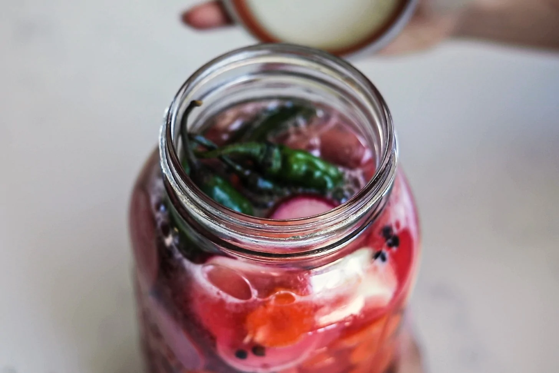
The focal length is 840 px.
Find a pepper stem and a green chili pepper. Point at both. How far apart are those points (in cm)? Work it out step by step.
Pepper stem: at (185, 136), depth ≈ 29.8 cm
Green chili pepper: at (285, 164), depth ≈ 30.9 cm
Gap in the image plane ≈ 3.7 cm
Depth gap = 30.9 − 29.8 = 1.1 cm
Total distance = √(gap in the image plane² + depth gap²) = √(3.7² + 1.1²) = 3.9 cm
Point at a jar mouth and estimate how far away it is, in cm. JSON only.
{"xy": [281, 230], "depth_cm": 26.9}
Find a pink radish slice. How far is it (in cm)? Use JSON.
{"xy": [301, 207], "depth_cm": 30.9}
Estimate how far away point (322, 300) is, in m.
0.300
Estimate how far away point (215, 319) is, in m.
0.297
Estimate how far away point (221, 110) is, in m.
0.347
